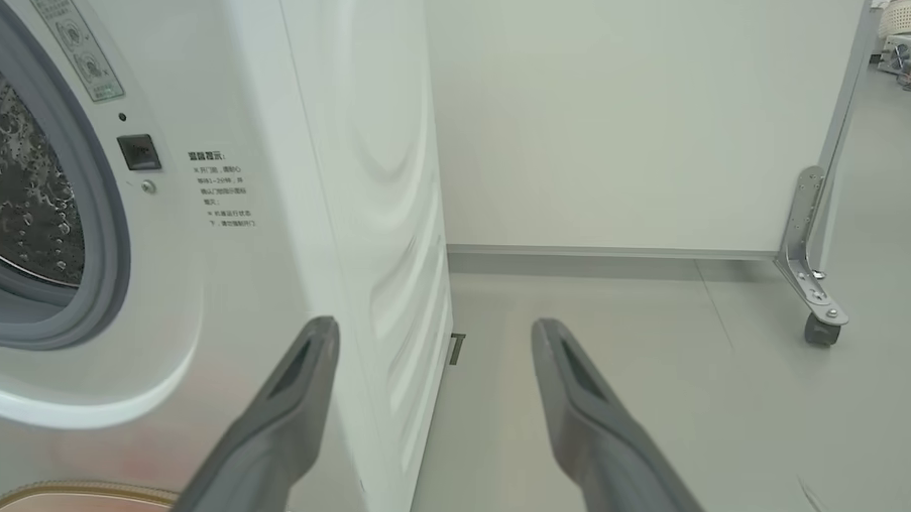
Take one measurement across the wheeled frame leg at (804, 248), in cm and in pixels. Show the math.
Physical span ≈ 25.0 cm
Opposite edges: (795, 189), (819, 344)
Span in the image = √((819 − 795)² + (344 − 189)²) = 157 px
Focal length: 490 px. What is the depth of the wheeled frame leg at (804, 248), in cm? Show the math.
Distance from the camera = focal length × physical span / span in the image = 490 × 25.0 / 157 = 78.0 cm
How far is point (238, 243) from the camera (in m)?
0.289
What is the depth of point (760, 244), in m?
0.829
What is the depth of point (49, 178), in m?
0.649
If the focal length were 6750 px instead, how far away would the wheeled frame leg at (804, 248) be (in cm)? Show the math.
Distance from the camera = focal length × physical span / span in the image = 6750 × 25.0 / 157 = 1074.8 cm
